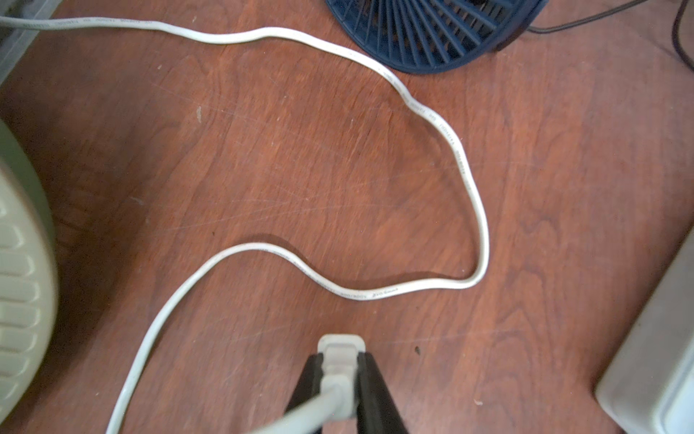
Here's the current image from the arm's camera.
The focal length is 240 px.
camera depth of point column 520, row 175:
0.156 meters.
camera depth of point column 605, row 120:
0.165 meters.
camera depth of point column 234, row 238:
0.142 meters.
